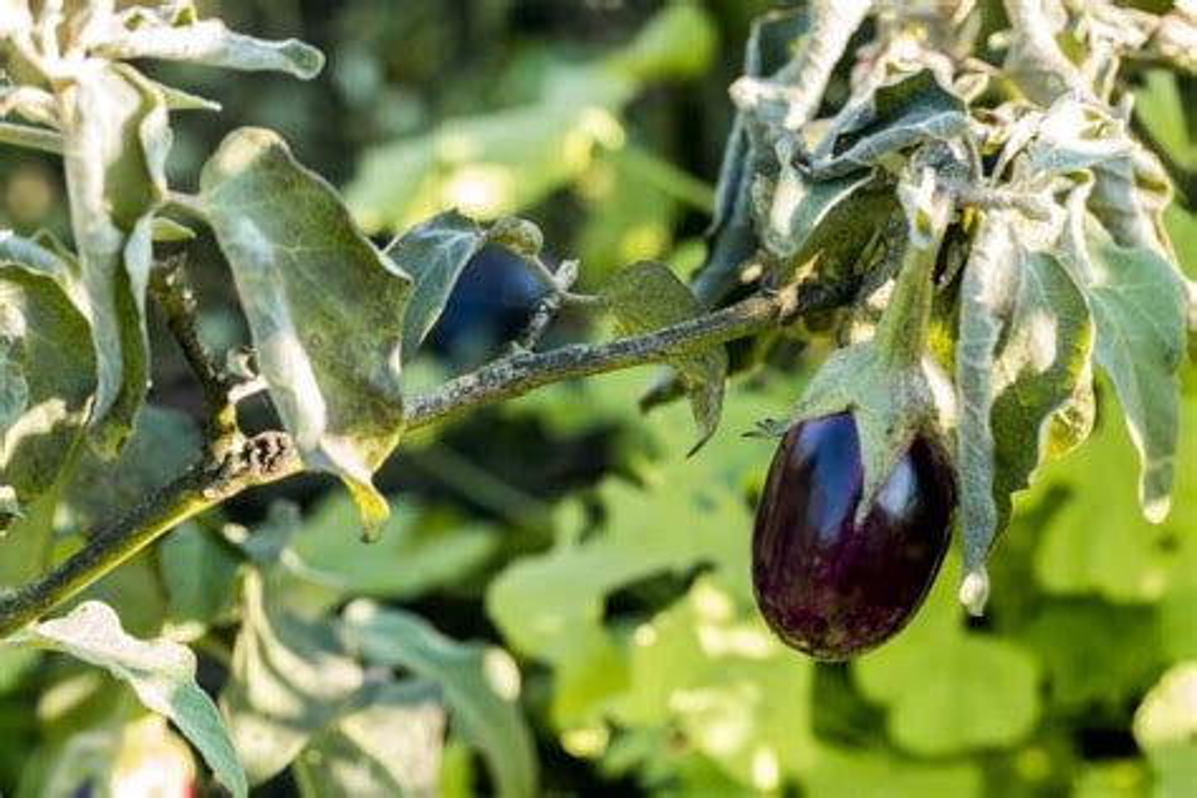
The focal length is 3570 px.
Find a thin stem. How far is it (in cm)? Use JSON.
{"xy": [195, 352], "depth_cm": 114.5}
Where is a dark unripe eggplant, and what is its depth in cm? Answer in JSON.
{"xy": [839, 551], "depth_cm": 119.0}
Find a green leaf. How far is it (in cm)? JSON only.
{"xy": [314, 306], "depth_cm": 107.6}
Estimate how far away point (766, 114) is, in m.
1.331
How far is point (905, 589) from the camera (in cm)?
119.8
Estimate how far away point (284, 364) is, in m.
1.052
